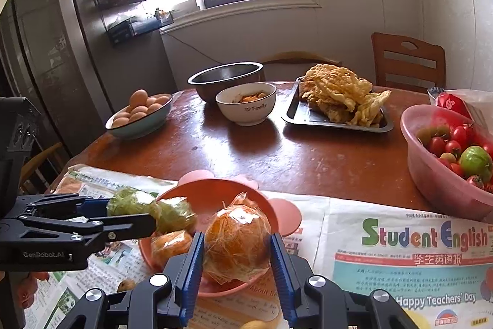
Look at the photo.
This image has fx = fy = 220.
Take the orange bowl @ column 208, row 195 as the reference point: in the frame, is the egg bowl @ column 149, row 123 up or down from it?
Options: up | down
up
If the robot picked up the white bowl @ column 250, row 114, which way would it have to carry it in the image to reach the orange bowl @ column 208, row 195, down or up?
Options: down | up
down
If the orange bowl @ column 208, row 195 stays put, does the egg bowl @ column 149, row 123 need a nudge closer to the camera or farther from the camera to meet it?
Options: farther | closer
closer
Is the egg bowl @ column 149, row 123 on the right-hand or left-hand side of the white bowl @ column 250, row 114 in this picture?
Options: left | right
left
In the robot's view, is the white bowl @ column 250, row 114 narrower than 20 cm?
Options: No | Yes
Yes
